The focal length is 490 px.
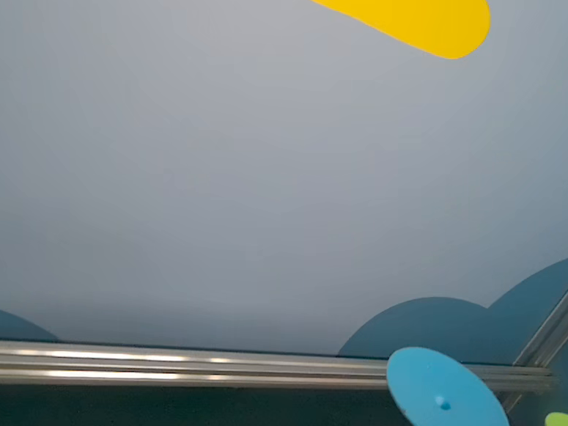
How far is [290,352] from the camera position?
71.9 centimetres

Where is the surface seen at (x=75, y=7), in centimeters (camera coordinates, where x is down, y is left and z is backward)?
(-15.6, 17.3, -41.1)

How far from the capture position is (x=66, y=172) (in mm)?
477

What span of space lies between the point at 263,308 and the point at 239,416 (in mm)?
136

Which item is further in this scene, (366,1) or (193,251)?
(193,251)

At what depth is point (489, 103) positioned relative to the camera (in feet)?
1.981

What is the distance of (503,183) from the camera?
68.5 cm

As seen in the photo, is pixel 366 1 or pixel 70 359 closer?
pixel 366 1

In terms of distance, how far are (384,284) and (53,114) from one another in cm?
47.8

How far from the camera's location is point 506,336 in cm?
88.8

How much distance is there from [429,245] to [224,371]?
1.063 ft

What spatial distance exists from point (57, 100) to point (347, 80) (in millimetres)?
284

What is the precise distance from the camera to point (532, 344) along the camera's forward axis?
3.011 feet

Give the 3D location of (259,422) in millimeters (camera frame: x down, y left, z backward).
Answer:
(264, 34, -647)

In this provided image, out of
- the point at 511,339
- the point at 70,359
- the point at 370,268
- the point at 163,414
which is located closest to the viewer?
the point at 70,359

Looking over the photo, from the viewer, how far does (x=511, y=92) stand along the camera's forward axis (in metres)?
0.605

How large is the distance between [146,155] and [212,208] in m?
0.095

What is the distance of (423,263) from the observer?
2.341 ft

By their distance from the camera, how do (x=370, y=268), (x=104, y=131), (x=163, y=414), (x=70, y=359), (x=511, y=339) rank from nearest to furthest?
(x=104, y=131) → (x=70, y=359) → (x=163, y=414) → (x=370, y=268) → (x=511, y=339)

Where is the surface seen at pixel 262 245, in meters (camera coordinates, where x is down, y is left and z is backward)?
(0.040, 0.028, -0.600)

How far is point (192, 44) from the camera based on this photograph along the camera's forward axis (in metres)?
0.457

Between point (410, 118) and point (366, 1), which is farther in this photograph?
point (410, 118)

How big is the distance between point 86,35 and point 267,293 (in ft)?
1.175
